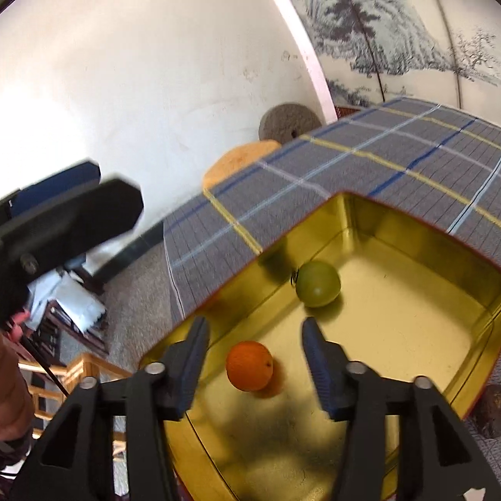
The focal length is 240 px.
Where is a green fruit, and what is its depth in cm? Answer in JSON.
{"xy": [316, 279], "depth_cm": 17.8}
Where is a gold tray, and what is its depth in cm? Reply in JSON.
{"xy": [421, 303], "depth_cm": 15.1}
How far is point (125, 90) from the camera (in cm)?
96.3
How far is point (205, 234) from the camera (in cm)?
33.5
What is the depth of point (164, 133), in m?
1.24
